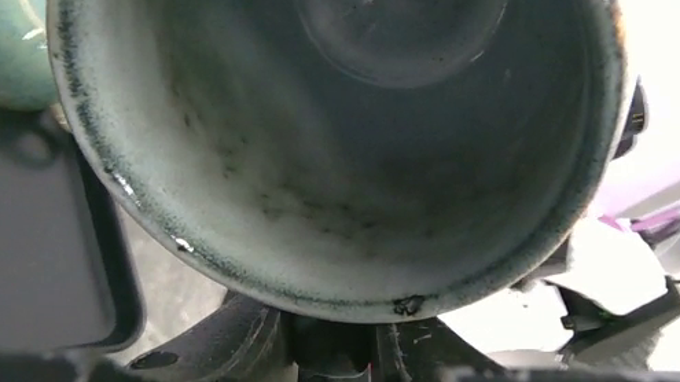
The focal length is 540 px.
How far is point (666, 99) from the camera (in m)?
0.715
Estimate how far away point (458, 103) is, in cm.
12.1
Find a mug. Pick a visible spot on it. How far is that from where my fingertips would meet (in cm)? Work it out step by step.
Where the fingertips would meet: pixel (339, 262), depth ≈ 14.9 cm
Mug: pixel (345, 79), depth ≈ 12.8 cm
Ahead = object depth - fingertip depth = 12.8 - 14.9 = -2.1 cm
Right of the fingertips ≈ 0.2 cm
Down from the fingertips ≈ -4.6 cm
Distance = √(ahead² + right² + down²) = √((-2.1)² + 0.2² + (-4.6)²) = 5.1 cm
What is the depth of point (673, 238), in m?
0.726
